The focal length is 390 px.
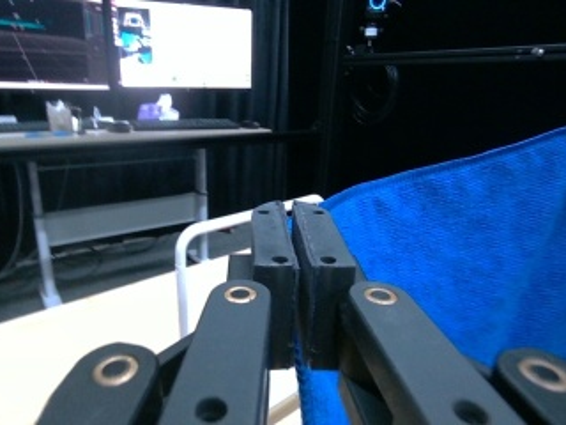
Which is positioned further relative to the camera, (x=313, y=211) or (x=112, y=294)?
(x=112, y=294)

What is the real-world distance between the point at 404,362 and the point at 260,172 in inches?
100.20

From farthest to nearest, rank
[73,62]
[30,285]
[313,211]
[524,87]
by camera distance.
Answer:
[30,285]
[73,62]
[524,87]
[313,211]

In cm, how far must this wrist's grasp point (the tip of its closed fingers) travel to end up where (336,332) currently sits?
3.9

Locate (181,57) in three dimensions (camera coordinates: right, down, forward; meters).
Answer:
(-0.450, -0.682, 1.657)

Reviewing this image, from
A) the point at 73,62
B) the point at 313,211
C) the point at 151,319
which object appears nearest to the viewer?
the point at 313,211

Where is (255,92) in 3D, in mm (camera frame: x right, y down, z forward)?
(-181, -765, 2454)

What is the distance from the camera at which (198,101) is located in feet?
7.013

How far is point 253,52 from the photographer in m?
1.807

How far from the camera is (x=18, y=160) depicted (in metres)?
0.914

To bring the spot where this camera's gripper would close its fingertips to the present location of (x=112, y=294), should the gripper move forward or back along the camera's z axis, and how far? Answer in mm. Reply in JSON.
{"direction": "forward", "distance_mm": 411}

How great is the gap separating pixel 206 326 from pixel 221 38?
1868 millimetres

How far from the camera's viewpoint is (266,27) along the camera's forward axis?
238.5cm

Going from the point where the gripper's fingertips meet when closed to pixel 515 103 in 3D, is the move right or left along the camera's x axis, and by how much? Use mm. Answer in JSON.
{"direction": "right", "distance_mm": 679}

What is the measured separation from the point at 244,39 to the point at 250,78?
6.86 inches

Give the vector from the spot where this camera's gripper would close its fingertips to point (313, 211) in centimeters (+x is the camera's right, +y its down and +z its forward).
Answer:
(0.9, -0.8, -0.2)

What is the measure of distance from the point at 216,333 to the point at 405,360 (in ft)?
0.094

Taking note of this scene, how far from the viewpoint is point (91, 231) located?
1635 millimetres

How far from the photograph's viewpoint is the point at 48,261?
1.495 meters

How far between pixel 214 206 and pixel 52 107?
4.366 ft

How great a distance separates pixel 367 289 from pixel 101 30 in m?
1.757

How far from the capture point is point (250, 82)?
1.831 m

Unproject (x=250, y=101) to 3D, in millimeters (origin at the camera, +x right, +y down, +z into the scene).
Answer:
(-213, -703, 2436)

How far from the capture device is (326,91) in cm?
156.1

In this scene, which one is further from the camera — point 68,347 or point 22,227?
point 22,227

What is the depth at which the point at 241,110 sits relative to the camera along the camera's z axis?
2.403m
